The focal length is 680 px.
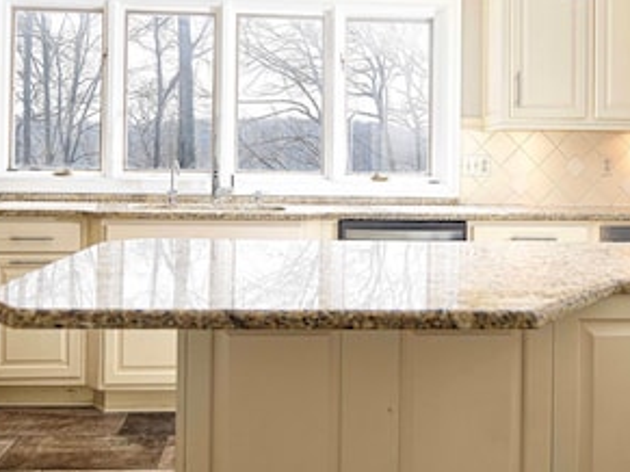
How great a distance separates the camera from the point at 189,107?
12.3 ft

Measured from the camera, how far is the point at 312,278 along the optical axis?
1.43 m

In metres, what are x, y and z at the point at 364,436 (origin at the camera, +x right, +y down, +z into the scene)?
(0.10, 0.40, 1.43)

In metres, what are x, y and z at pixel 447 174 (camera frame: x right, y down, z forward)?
(0.75, -0.36, 3.88)

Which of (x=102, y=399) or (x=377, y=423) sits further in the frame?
(x=102, y=399)

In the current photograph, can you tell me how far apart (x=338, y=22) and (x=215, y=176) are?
3.69ft

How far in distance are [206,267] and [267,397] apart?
1.07 feet

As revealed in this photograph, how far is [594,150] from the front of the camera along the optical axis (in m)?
3.91

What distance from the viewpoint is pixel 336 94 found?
3.82 meters

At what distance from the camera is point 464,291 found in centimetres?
133

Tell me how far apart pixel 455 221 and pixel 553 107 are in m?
0.87

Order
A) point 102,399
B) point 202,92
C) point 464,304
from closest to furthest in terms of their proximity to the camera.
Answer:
point 464,304 < point 102,399 < point 202,92

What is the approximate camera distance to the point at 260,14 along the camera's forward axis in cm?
376

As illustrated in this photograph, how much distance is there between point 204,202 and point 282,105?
0.74 m

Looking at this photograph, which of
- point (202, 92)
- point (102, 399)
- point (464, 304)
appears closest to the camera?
point (464, 304)

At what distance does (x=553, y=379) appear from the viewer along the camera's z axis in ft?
4.84

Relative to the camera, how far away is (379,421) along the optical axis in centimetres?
143

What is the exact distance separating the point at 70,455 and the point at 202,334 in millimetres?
1646

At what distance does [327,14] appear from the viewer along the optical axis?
12.4 feet

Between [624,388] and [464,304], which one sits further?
[624,388]

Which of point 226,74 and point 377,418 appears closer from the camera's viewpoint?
point 377,418

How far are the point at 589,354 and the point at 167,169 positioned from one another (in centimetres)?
274

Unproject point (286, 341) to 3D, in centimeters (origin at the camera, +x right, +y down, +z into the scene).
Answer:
(-6, 21, 140)
